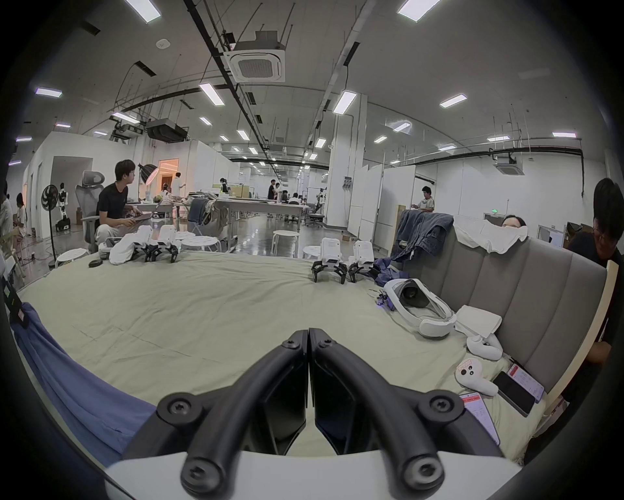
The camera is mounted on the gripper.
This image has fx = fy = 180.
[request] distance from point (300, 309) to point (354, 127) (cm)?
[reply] 665.3 centimetres
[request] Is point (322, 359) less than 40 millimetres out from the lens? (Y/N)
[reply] N
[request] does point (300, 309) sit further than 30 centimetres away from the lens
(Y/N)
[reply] Y
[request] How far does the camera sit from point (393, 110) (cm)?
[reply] 541.6 centimetres
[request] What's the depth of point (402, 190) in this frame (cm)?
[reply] 312.9 centimetres
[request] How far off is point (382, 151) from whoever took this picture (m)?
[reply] 6.709 metres
